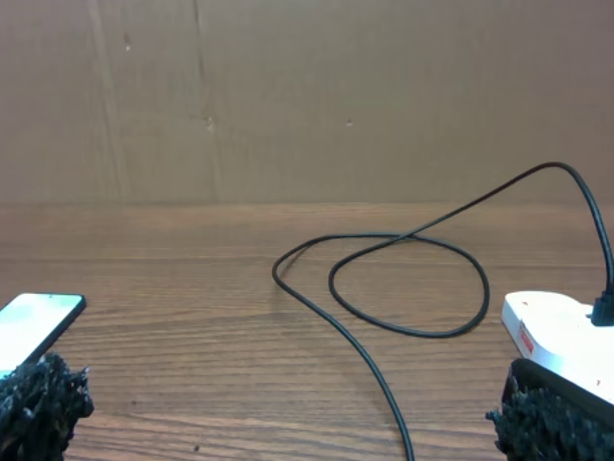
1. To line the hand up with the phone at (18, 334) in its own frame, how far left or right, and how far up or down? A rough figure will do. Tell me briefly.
You'd move 0.25m left and 0.18m down.
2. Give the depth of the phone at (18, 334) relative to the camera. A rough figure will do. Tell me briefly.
The phone at (18, 334) sits 0.38m from the camera.
